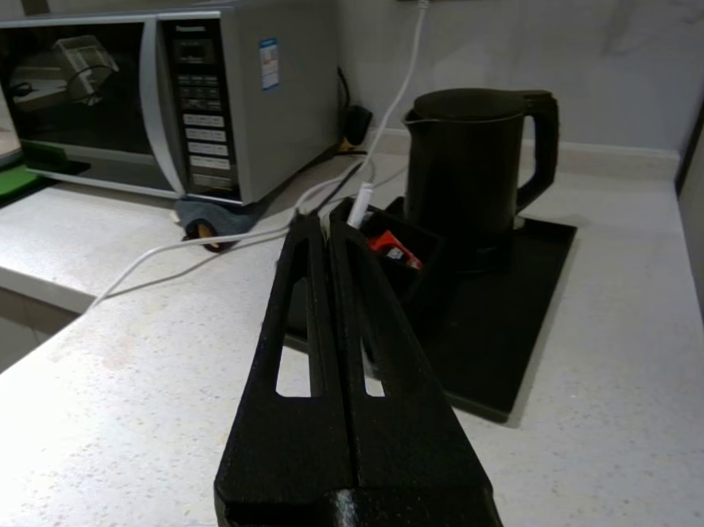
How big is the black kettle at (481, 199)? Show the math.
Actual size ≈ 20.0 cm
Edge pixels: (481, 89), (481, 270)
Size in pixels = 270 - 89 = 181 px
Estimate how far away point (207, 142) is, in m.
0.705
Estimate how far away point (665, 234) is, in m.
0.650
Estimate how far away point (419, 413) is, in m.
0.079
